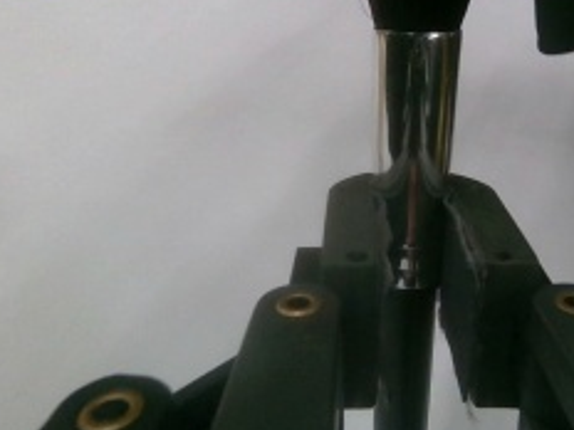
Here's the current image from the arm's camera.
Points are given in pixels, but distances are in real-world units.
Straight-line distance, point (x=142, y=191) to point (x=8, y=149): 3.0 inches.
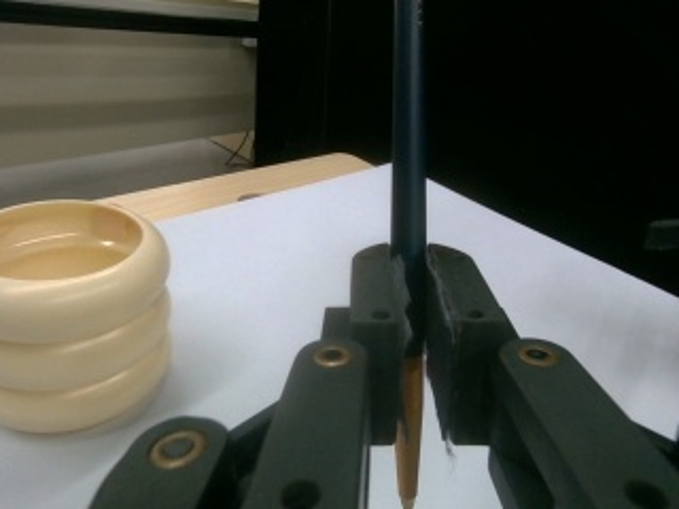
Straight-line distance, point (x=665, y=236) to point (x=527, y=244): 7.6 inches.
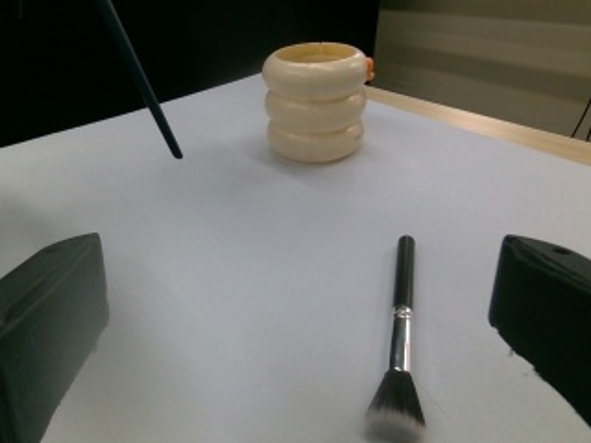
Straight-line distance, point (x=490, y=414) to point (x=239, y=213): 8.9 inches.
